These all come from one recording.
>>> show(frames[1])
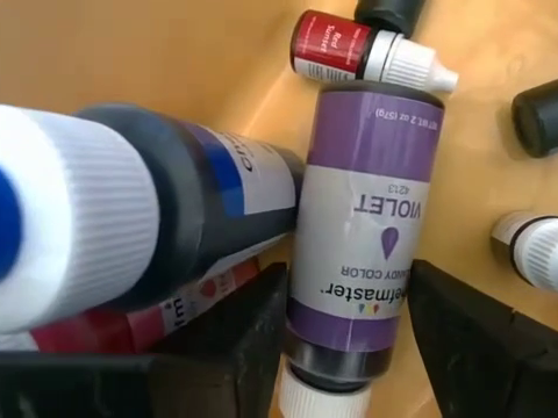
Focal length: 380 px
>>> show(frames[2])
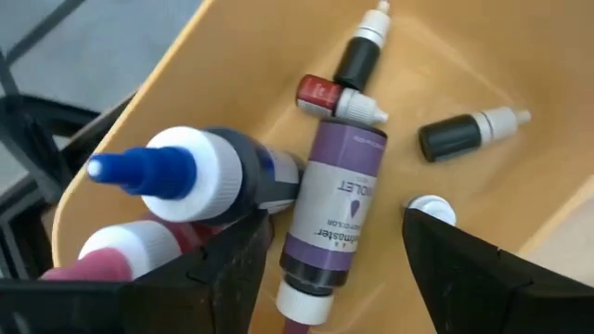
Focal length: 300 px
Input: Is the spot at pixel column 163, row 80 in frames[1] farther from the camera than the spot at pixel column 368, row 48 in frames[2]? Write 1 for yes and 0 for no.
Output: 0
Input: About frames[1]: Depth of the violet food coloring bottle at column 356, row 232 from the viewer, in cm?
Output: 8.7 centimeters
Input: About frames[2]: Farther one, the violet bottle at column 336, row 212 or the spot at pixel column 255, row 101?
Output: the spot at pixel column 255, row 101
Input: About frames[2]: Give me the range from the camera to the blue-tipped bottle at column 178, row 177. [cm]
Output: 7.6 centimeters
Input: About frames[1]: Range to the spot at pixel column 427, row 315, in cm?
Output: 8.6 centimeters
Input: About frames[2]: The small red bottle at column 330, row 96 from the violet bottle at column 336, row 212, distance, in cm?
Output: 6.0 centimeters
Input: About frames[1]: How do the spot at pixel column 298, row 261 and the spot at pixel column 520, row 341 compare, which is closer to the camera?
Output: the spot at pixel column 520, row 341
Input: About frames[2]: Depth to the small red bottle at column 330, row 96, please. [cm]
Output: 15.5 centimeters
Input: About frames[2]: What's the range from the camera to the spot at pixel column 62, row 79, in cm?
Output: 122.1 centimeters
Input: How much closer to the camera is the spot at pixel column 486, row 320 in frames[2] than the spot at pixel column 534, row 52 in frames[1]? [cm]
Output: 4.6 centimeters
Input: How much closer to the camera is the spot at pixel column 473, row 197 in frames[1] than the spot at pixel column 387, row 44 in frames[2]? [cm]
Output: 5.2 centimeters
